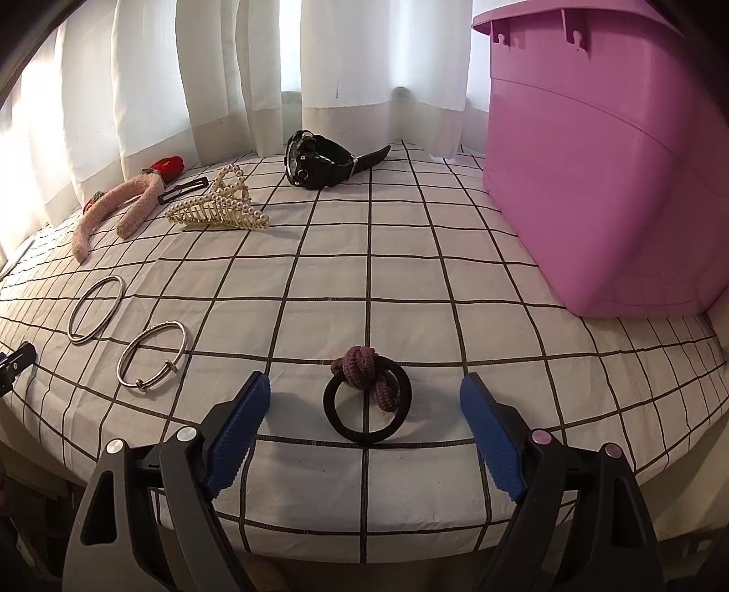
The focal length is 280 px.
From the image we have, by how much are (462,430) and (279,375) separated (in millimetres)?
84

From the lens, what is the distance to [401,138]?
1.177 feet

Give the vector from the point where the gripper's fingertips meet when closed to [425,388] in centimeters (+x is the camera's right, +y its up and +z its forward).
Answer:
(2.5, 0.2, -1.0)

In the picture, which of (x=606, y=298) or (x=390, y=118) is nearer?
(x=606, y=298)

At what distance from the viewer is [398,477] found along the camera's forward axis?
9.3cm

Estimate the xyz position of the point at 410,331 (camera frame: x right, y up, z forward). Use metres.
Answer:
(0.022, -0.011, 0.139)

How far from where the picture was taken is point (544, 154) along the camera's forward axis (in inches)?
5.15

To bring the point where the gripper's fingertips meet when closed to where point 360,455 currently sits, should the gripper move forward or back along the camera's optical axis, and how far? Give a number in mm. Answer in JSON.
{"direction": "back", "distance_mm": 30}

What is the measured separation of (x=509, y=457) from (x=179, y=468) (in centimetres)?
8.8

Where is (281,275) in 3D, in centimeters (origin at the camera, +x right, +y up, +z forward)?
(-5.2, 2.1, 16.5)

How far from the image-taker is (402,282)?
0.529 ft

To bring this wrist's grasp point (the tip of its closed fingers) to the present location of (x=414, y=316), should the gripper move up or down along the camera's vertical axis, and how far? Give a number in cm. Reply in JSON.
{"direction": "up", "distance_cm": 3.3}

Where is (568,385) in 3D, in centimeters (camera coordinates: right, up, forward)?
(10.6, -4.0, 11.5)

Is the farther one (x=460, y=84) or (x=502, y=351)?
(x=460, y=84)

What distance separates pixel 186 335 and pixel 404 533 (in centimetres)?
14.5

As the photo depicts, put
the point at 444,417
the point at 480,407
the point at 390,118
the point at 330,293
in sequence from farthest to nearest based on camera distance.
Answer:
the point at 390,118 → the point at 330,293 → the point at 444,417 → the point at 480,407

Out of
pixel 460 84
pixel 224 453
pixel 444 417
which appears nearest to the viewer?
pixel 224 453

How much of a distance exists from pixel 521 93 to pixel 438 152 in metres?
0.18

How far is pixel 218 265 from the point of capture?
172 millimetres

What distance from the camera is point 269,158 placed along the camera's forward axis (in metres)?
0.31

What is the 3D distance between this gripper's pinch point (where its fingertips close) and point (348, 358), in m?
0.03

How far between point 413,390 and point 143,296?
7.40 inches

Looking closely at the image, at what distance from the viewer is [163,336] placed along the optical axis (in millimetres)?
132

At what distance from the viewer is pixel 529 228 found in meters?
0.18

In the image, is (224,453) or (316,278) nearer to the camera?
(224,453)

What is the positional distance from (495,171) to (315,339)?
218 mm

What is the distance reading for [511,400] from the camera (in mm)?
113
